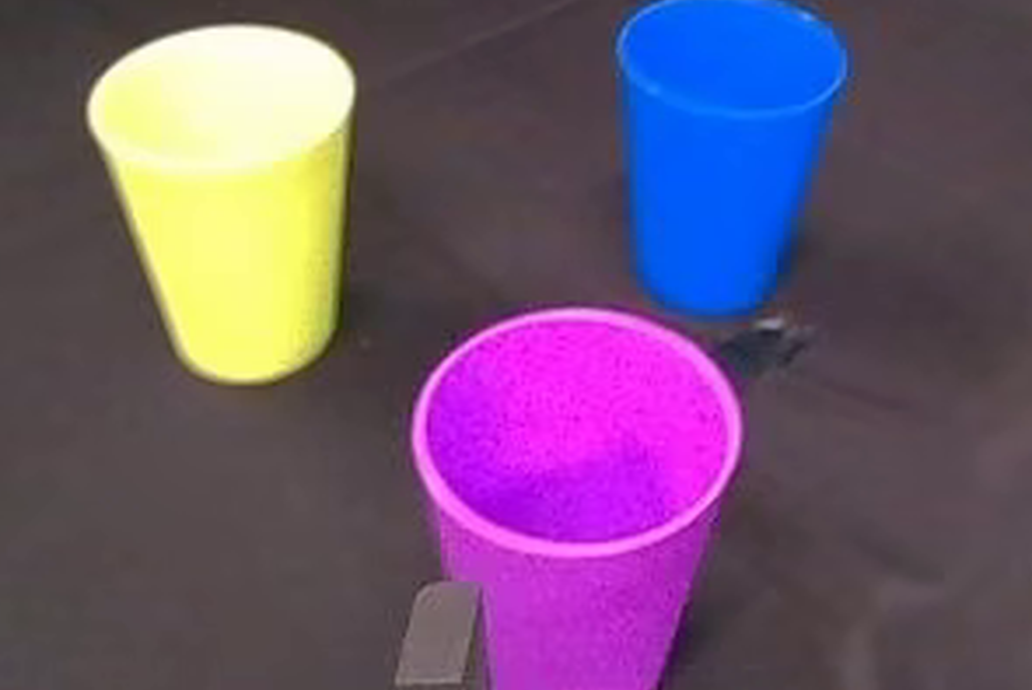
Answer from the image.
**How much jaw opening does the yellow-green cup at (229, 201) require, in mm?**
54 mm wide.

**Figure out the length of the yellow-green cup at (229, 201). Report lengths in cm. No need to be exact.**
Roughly 10 cm.

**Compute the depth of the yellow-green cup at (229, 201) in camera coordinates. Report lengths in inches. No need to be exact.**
Maybe 13 in.

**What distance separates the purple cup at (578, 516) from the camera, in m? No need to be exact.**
Looks like 0.33 m.

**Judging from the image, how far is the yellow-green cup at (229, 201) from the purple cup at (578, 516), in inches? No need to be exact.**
About 4 in apart.

